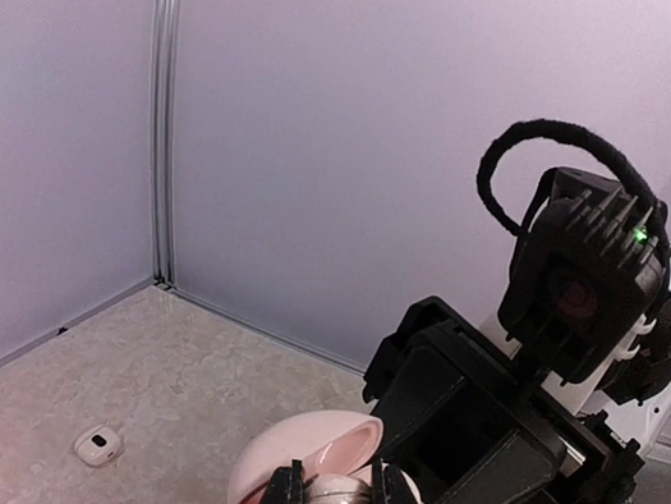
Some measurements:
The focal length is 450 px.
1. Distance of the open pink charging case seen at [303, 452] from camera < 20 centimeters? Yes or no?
yes
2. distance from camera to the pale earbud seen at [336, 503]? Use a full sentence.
Measured from the camera, the pale earbud seen at [336, 503] is 8.2 centimeters away.
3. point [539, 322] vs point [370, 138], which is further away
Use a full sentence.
For point [539, 322] versus point [370, 138], the deeper object is point [370, 138].
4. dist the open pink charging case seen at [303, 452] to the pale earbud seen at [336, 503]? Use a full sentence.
A straight line from the open pink charging case seen at [303, 452] to the pale earbud seen at [336, 503] would be 1.6 centimeters long.
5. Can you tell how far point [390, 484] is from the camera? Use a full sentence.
By my estimate, point [390, 484] is 8.1 centimeters from the camera.
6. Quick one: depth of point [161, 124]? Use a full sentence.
Measured from the camera, point [161, 124] is 74.3 centimeters away.
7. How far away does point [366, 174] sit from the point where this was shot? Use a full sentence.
The photo places point [366, 174] at a depth of 62.7 centimeters.
